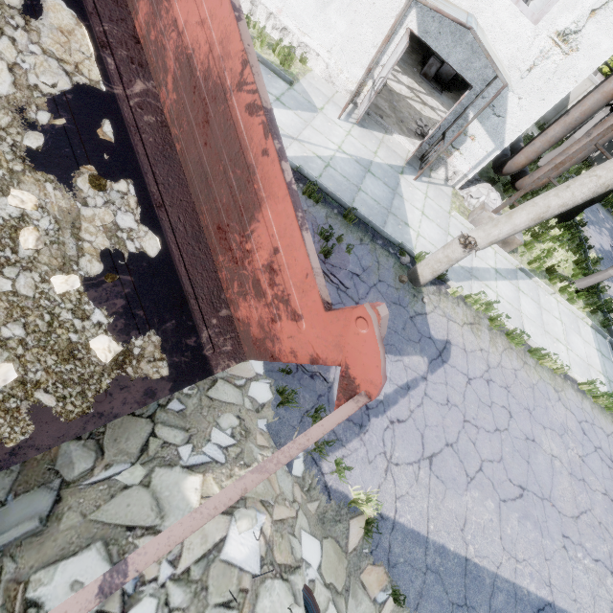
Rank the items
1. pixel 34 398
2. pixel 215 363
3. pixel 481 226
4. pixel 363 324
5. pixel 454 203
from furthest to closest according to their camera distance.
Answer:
1. pixel 454 203
2. pixel 481 226
3. pixel 215 363
4. pixel 34 398
5. pixel 363 324

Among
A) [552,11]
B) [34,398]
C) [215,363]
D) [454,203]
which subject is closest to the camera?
[34,398]

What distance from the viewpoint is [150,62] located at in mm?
2715

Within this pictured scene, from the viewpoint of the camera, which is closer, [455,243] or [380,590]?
[380,590]

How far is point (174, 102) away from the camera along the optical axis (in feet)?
8.49

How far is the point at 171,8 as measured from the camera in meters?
2.20

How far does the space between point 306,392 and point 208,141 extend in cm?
356

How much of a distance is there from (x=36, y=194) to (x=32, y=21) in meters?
1.33

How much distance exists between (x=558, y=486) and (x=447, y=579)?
383 centimetres

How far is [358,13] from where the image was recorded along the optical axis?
27.3ft

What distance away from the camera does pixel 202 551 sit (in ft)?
8.66

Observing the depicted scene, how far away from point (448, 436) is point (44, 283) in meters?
6.24

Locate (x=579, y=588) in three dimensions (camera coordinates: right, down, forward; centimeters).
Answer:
(493, 509, 553)

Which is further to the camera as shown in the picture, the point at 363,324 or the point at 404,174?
the point at 404,174

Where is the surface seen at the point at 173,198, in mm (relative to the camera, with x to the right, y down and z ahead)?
(-1198, -973, 2768)

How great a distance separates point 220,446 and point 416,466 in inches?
133

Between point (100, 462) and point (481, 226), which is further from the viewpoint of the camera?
point (481, 226)

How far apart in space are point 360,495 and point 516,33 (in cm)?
1090

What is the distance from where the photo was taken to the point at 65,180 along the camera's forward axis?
231 cm

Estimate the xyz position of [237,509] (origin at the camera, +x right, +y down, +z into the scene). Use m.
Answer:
(-0.67, 1.97, 2.98)

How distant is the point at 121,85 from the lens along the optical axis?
261cm

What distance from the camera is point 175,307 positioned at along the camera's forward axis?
2676mm

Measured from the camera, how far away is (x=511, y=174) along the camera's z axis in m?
11.4
